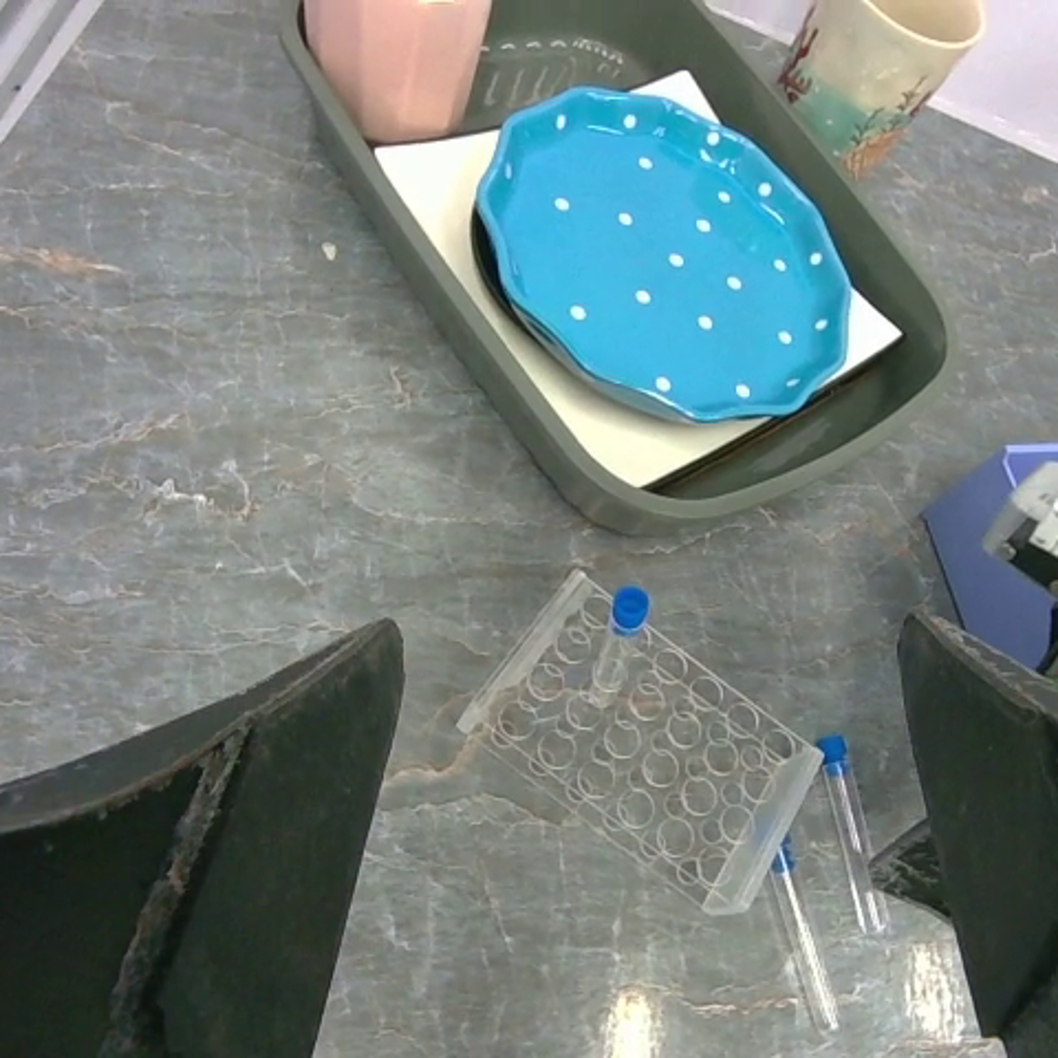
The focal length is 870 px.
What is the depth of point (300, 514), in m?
0.371
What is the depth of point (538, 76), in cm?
52.4
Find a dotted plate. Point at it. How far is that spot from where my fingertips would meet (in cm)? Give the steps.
Where the fingertips would meet: at (650, 641), depth ≈ 14.9 cm
Dotted plate: at (664, 258), depth ≈ 43.2 cm
Ahead = object depth − fingertip depth = 43.2 − 14.9 = 28.3 cm
Right of the fingertips ≈ 0.4 cm
Down from the fingertips ≈ -15.6 cm
Straight-line distance = √(ahead² + right² + down²) = √(28.3² + 0.4² + (-15.6)²) = 32.3 cm
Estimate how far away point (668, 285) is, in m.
0.427
